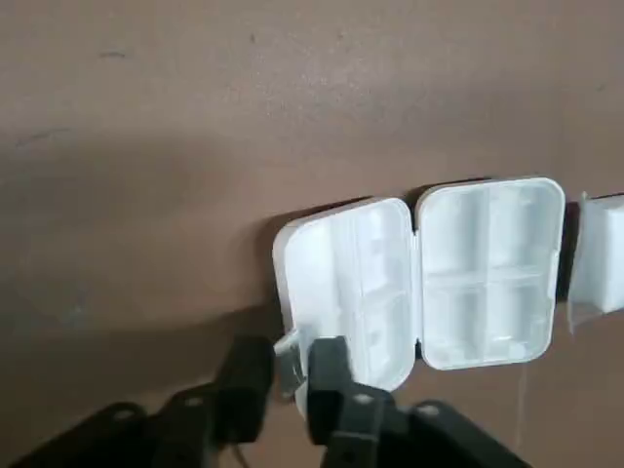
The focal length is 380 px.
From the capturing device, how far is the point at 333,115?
0.586 ft

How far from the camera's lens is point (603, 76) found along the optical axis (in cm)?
22.2

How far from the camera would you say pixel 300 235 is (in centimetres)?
16.6

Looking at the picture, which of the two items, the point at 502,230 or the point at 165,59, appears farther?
the point at 502,230

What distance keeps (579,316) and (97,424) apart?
0.988 feet

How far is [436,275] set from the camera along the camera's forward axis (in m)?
0.205

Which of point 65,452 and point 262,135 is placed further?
point 262,135

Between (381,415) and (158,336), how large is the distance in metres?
0.125

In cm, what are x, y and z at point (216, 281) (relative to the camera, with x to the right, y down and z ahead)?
(-4.7, 2.1, 18.2)

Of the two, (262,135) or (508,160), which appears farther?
(508,160)

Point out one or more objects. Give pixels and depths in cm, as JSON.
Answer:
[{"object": "unfolded medicine box", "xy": [487, 274], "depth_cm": 20.8}]

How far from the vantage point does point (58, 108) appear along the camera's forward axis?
0.475ft

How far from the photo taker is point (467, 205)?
0.197 metres

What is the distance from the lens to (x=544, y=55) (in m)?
0.205

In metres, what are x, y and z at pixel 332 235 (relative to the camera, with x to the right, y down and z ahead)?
(0.008, -0.001, 0.177)

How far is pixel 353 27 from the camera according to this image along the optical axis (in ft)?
0.560

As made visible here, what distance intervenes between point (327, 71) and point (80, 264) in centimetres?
13.9

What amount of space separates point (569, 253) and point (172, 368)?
0.253 meters
